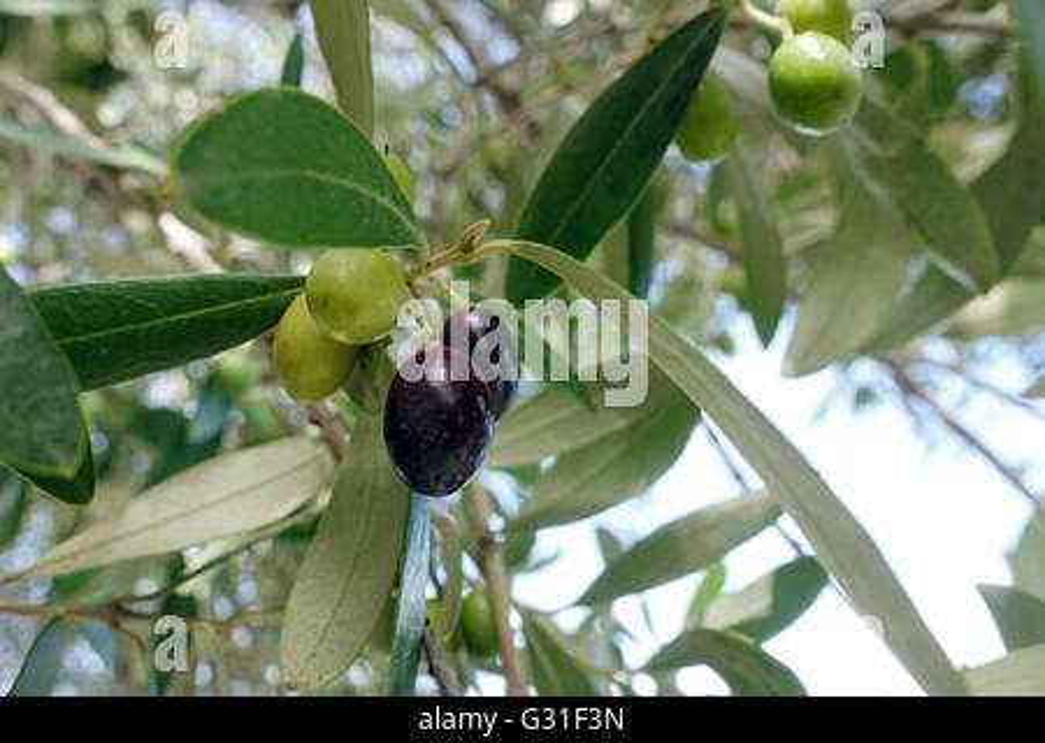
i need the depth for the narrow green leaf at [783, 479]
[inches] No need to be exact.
~7 inches
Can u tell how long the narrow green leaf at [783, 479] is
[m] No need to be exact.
~0.08 metres
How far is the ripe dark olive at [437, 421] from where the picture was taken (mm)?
~196 millimetres
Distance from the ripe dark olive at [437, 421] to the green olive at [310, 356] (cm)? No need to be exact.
~2 centimetres
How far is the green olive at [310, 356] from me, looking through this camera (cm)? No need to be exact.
~20 centimetres
